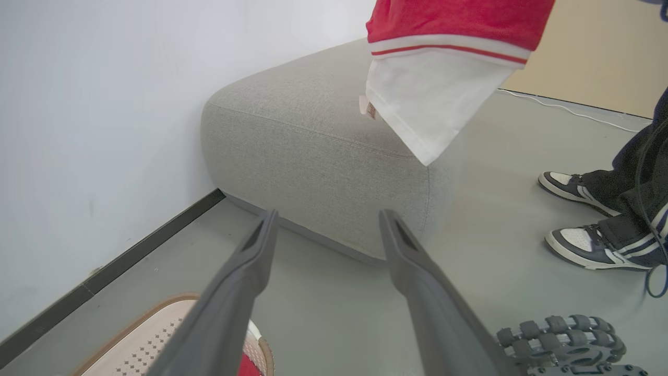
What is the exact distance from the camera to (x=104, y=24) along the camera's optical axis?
16.14 inches

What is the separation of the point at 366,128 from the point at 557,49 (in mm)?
1977

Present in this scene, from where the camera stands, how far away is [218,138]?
0.552 meters

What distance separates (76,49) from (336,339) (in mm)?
678

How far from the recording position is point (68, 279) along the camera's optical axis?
1.606ft

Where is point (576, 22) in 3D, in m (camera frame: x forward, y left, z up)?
(1.464, -1.494, 0.986)

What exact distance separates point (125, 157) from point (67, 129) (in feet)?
0.365

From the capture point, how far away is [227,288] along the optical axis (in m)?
0.067

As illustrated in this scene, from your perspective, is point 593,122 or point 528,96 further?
point 528,96

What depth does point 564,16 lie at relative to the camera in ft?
4.847

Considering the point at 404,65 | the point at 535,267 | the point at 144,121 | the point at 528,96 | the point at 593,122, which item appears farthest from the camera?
the point at 528,96

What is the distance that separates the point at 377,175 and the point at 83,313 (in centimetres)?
67.0

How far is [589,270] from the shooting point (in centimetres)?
62.4

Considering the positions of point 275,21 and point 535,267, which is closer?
point 535,267

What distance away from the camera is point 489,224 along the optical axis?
0.756 metres

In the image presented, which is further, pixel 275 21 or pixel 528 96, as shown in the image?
pixel 528 96

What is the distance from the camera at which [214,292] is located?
66 millimetres

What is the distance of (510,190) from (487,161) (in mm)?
197

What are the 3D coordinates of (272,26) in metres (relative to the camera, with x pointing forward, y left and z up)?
(0.725, 0.173, 0.448)

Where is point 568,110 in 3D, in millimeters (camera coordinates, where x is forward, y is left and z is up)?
(1594, -1529, 465)

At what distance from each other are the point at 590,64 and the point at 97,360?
8.260 ft

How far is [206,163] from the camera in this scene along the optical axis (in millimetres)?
636

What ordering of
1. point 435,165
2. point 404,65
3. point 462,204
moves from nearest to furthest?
point 404,65
point 435,165
point 462,204
